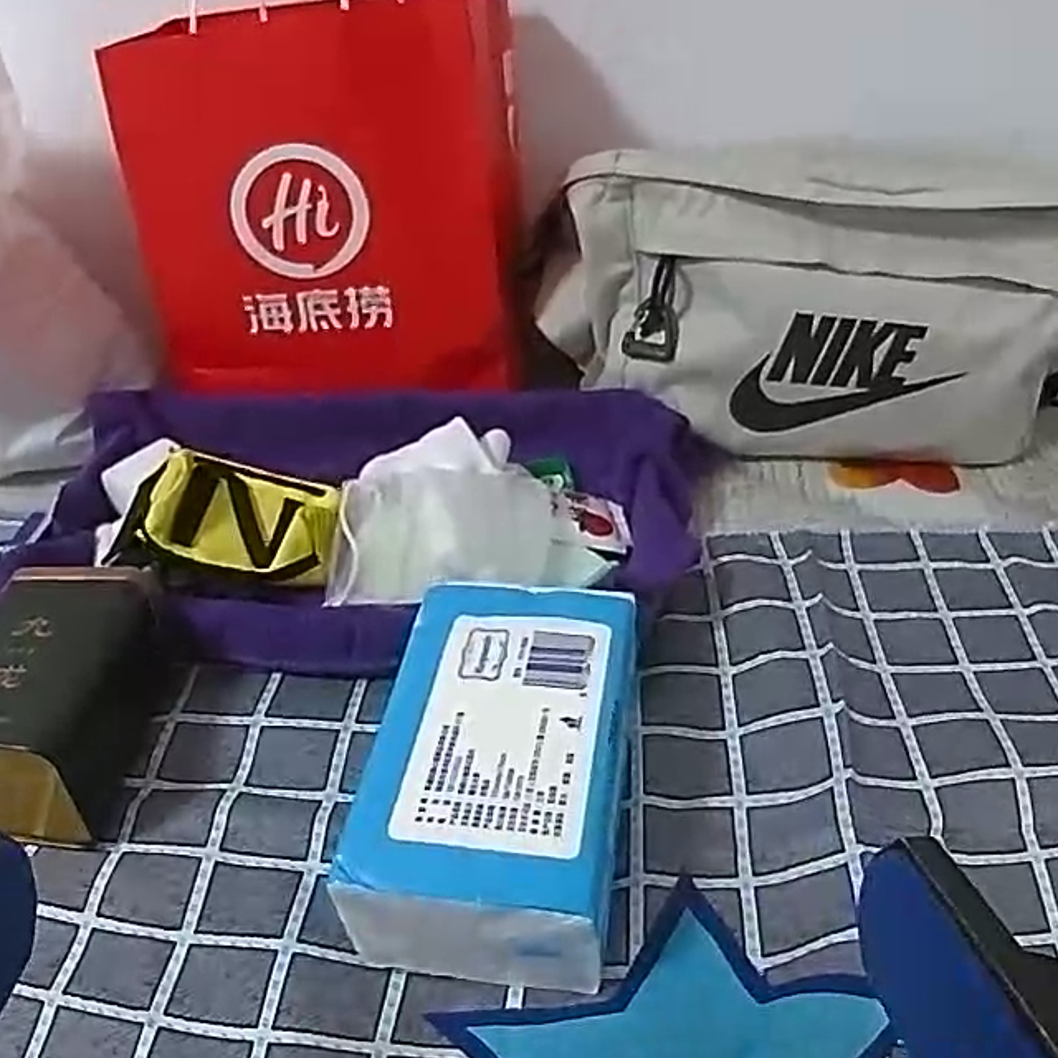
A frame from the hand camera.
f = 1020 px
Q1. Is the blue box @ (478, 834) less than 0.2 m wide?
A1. yes

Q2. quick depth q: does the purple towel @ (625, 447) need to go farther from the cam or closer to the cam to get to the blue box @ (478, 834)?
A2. closer

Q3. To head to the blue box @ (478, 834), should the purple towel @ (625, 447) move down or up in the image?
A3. down

